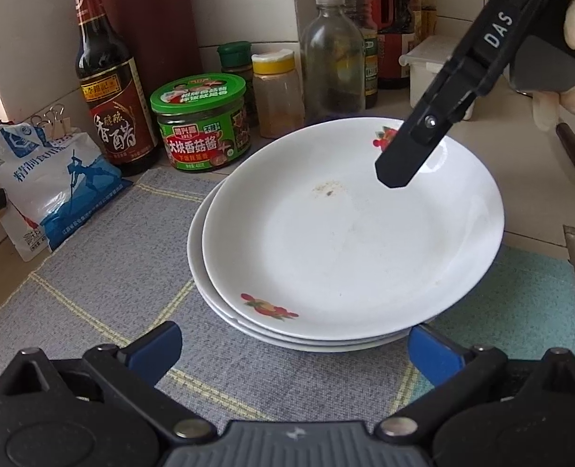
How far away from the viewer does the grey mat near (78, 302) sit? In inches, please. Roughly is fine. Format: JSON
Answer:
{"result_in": 9}
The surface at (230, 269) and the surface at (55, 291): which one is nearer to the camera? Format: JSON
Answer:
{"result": "surface at (230, 269)"}
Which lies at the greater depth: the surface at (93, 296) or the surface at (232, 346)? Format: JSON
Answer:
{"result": "surface at (93, 296)"}
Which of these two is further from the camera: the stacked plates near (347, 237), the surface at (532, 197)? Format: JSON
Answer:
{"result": "surface at (532, 197)"}
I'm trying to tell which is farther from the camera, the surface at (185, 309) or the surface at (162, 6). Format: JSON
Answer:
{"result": "surface at (162, 6)"}
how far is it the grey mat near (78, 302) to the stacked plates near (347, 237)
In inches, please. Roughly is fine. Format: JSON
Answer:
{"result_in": 8}
